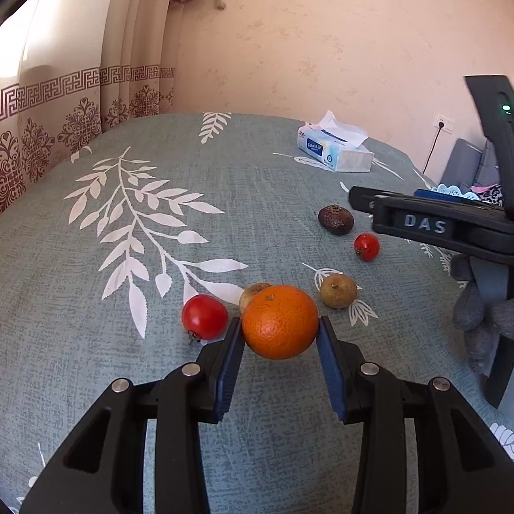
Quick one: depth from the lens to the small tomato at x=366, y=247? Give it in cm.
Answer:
The small tomato at x=366, y=247 sits about 22.3cm away.
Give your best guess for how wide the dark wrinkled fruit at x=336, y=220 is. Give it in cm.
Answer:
Around 3.9cm, I'd say.
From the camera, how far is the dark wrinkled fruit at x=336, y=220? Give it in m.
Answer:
About 0.247m.
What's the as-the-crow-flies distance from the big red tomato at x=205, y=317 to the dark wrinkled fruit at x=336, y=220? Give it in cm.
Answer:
Just about 17.0cm.
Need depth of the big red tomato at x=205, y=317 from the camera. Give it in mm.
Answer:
It's about 135mm away.
